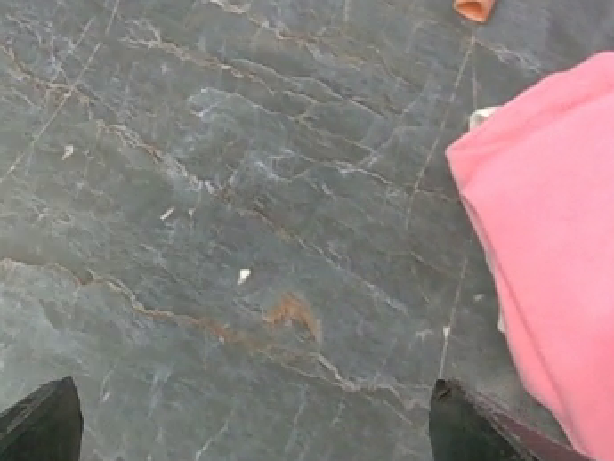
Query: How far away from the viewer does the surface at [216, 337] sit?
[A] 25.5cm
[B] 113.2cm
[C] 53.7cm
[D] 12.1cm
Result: A
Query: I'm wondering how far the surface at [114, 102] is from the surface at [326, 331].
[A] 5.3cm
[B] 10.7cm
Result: B
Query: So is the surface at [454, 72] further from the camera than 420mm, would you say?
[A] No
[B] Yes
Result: A
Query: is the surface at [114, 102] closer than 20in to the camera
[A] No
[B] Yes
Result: B
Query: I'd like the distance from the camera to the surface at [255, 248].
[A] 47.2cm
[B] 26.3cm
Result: B
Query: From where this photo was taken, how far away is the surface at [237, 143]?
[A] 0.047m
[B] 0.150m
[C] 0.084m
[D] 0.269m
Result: D
